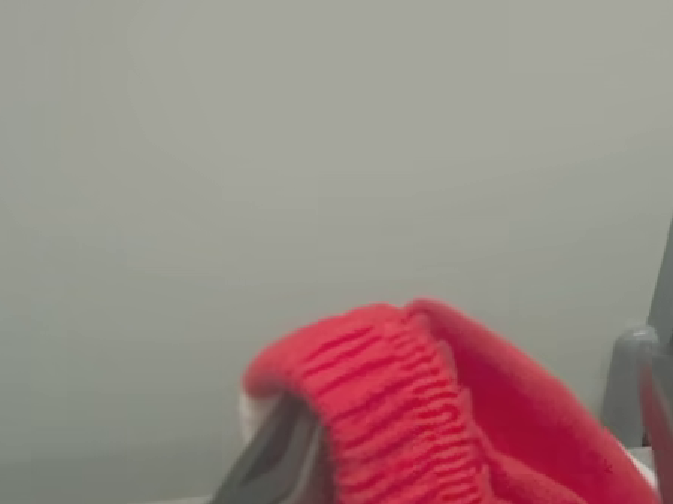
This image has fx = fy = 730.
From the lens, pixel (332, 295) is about 20.2 inches away.
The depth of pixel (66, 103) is 17.0 inches.
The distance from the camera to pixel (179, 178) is 18.1 inches.
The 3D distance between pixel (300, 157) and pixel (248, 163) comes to 1.2 inches.
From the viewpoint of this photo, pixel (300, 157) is 17.9 inches away.
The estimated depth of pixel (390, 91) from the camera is 17.1 inches.
